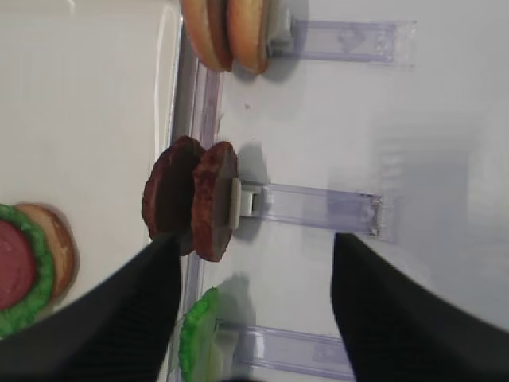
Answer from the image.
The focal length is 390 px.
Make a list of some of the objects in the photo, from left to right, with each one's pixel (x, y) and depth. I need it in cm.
toy burger bun: [59, 241], 35.1 cm
white tray: [87, 87], 36.7 cm
brown toy meat patty: [168, 196], 27.1 cm
toy burger bun: [204, 21], 25.6 cm
brown toy meat patty: [217, 168], 26.1 cm
toy burger bun: [247, 20], 25.8 cm
clear plastic dispenser rail: [308, 354], 33.7 cm
clear plastic dispenser rail: [336, 211], 33.4 cm
clear plastic dispenser rail: [380, 43], 32.9 cm

